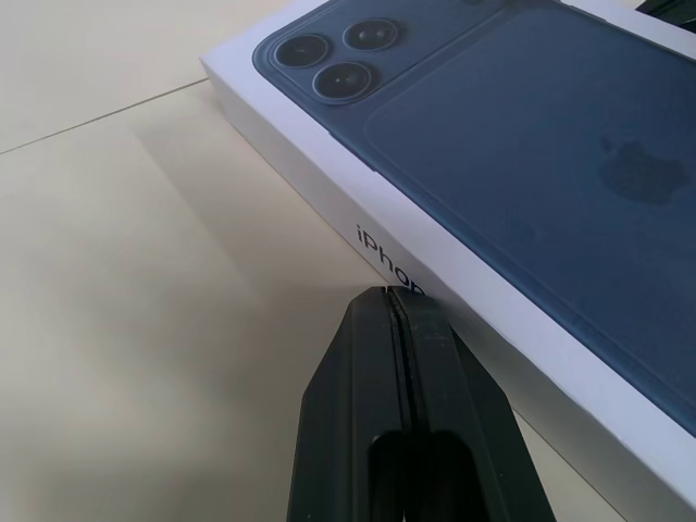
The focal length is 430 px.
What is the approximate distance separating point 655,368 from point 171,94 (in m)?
0.165

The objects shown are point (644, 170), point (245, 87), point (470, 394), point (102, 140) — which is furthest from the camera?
point (102, 140)

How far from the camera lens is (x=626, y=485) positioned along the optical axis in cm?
7.4

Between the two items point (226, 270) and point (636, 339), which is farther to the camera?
point (226, 270)

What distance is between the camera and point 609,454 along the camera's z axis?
2.81 inches

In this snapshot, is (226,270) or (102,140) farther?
(102,140)

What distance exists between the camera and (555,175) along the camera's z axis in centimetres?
8.8

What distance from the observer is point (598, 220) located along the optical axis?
0.083 m

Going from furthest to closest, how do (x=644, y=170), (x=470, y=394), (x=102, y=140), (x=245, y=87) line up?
(x=102, y=140)
(x=245, y=87)
(x=644, y=170)
(x=470, y=394)

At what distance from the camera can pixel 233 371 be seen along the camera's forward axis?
0.095m

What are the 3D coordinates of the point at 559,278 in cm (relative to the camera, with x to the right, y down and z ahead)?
(3.8, 0.3, 7.7)

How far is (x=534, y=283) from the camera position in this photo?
0.077 metres

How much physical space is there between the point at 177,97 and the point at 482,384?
145mm

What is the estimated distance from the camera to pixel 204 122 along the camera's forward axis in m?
0.148

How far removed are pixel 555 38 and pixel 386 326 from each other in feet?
0.286

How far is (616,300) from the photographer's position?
0.075 m

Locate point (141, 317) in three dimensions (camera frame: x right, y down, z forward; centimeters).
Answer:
(-5.0, 1.4, 10.5)

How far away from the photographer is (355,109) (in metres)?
0.103

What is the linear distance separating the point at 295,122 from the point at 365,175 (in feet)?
0.081

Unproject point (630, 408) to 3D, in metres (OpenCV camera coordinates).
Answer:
(0.046, 0.024, 0.068)

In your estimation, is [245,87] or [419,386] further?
[245,87]

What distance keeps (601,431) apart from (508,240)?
36mm

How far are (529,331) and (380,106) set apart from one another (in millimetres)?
62
